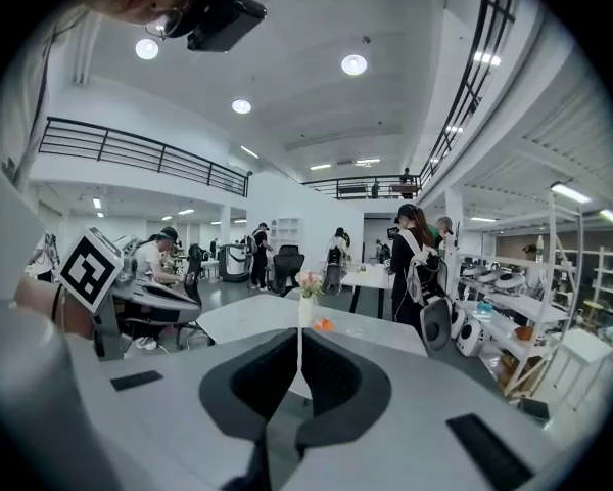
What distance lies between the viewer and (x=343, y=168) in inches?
323.09

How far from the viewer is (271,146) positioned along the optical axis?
6218 millimetres

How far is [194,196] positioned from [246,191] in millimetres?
2197

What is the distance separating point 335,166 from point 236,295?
320.15 inches

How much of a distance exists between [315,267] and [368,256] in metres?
2.757

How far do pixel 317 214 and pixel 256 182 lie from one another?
2.528 meters

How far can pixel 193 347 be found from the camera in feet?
4.071

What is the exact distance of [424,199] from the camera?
3.703m

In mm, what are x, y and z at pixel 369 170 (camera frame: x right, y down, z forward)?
(3502, -4202, 7872)

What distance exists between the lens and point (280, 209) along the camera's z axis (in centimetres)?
455.1

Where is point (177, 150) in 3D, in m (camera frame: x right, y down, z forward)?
(-3.300, -2.502, 2.917)

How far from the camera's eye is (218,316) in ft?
2.559

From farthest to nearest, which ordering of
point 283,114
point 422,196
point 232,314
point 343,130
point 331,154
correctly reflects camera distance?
point 331,154, point 343,130, point 283,114, point 422,196, point 232,314

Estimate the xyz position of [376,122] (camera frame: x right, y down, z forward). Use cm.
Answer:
(264.5, -465.0, 471.1)

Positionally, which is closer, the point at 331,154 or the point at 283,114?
the point at 283,114

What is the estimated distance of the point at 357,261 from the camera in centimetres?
382.1

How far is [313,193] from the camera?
4173 mm

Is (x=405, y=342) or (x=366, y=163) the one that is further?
(x=366, y=163)

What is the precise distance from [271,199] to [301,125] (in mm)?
3450

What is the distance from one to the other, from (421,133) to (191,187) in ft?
23.224

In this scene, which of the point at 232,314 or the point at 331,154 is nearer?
the point at 232,314

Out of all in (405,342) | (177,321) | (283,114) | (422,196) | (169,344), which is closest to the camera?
(177,321)

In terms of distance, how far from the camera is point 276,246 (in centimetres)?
459.7
